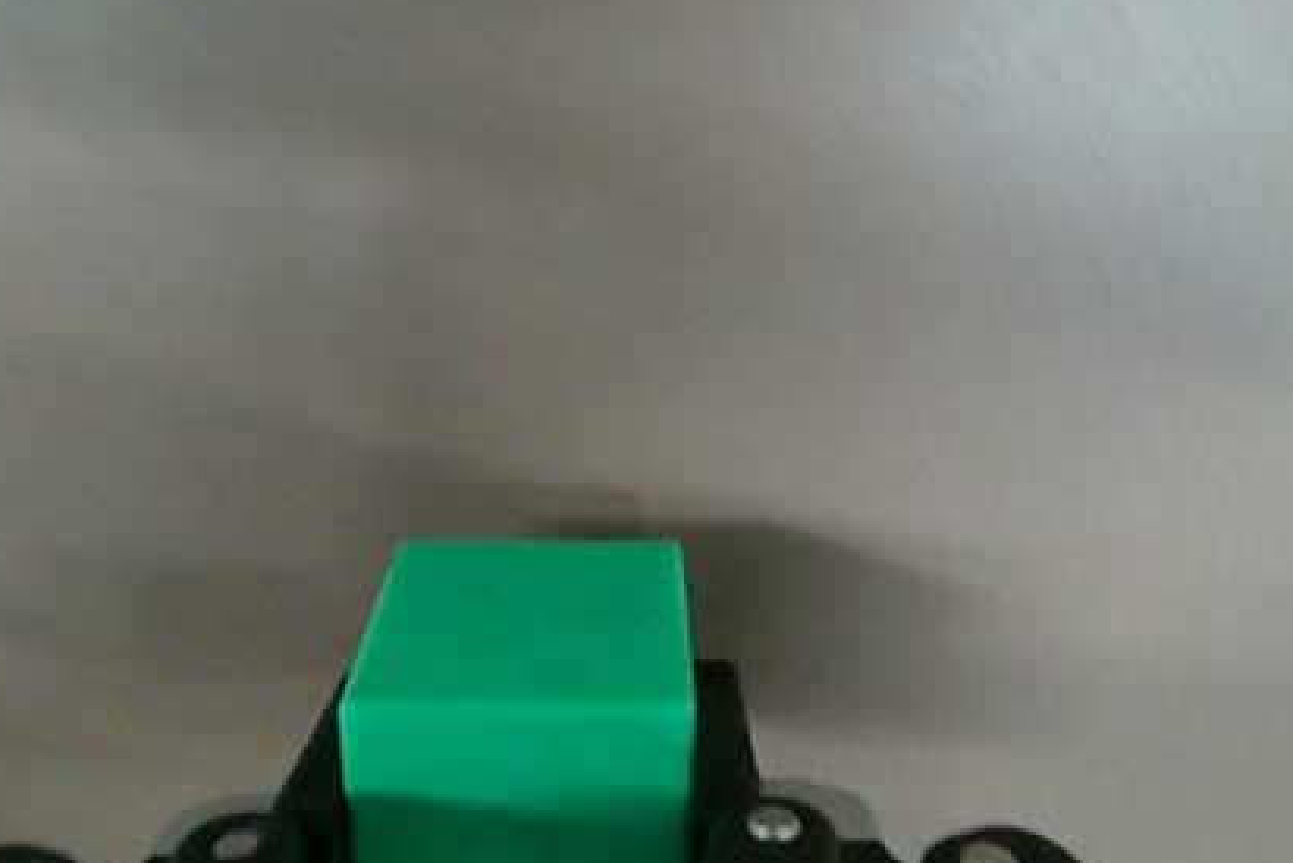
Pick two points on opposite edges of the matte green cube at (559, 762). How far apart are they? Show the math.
True size ~ 3.5 cm
Edge pixels: (340, 762), (692, 762)
Size in the image = 692 - 340 = 352 px
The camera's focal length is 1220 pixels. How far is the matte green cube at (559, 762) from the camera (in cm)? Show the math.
Depth = focal length * true size / size in the image = 1220 * 3.5 / 352 = 12.1 cm
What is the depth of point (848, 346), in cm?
16.1
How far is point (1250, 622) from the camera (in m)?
0.17
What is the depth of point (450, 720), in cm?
12.1
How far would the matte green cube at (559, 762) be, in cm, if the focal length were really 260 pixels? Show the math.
Depth = focal length * true size / size in the image = 260 * 3.5 / 352 = 2.6 cm
